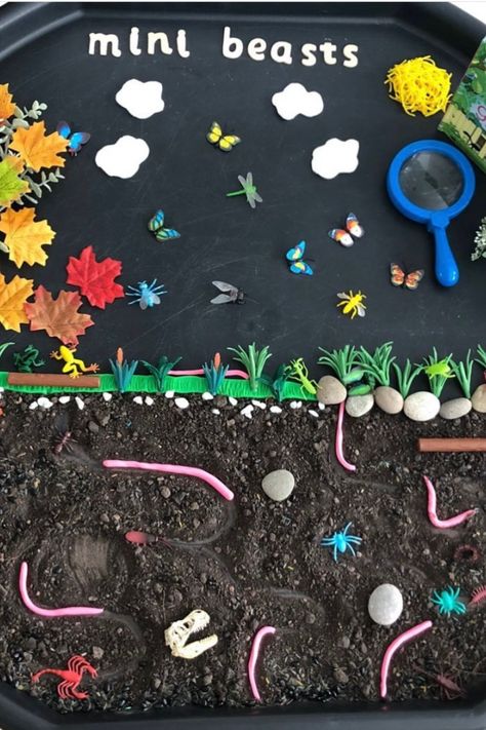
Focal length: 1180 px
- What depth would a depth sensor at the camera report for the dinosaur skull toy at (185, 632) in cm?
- ~143 cm
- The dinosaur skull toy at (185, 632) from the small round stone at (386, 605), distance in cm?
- ~25 cm
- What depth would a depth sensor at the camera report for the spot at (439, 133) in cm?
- ~162 cm
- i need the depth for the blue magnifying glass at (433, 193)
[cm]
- ~159 cm
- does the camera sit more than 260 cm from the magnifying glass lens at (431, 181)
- no
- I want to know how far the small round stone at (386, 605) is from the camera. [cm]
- ~145 cm
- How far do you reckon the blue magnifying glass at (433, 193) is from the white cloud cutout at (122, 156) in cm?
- ~42 cm
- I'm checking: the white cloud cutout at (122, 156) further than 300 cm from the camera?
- no
